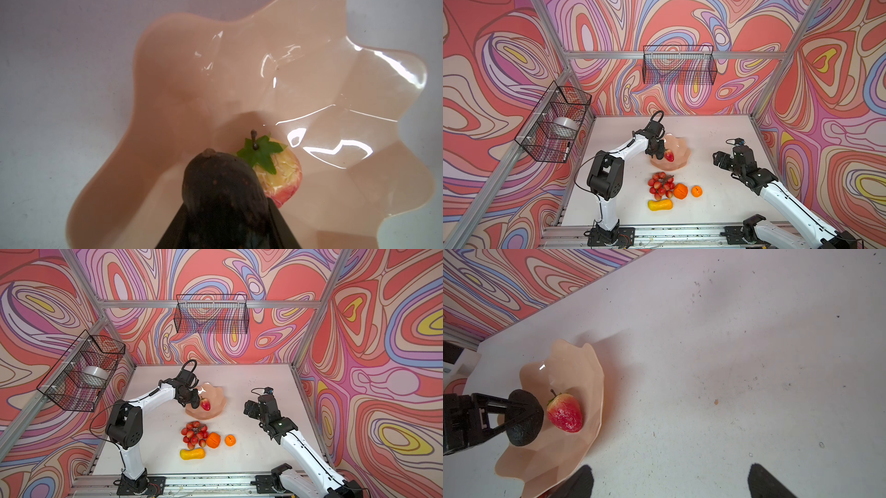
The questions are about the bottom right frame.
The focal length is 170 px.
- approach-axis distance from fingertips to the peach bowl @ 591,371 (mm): 241
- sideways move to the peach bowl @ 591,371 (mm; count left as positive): +144
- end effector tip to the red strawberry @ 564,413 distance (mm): 282
